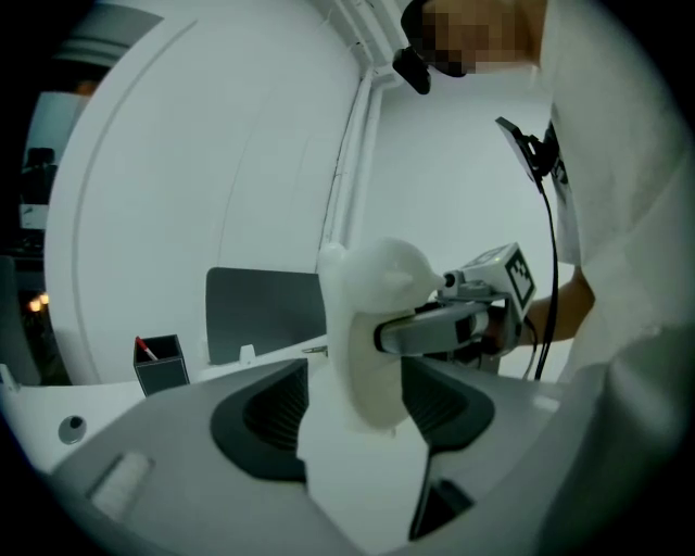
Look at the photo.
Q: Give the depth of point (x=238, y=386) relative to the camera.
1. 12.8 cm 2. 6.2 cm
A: 2
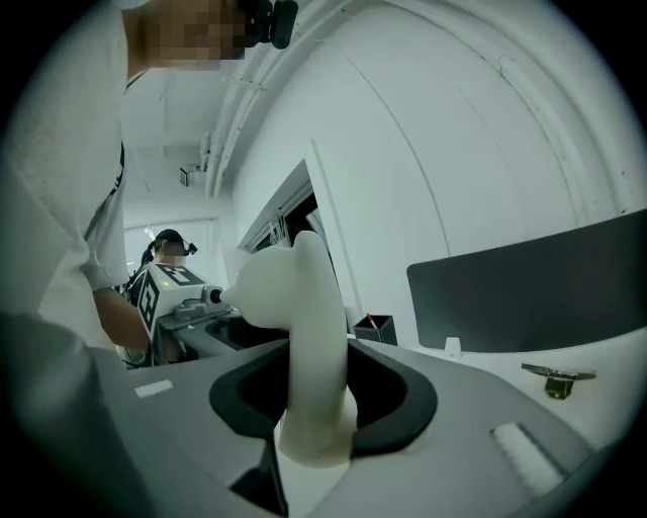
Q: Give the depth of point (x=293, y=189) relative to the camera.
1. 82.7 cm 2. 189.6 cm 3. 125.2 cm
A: 3
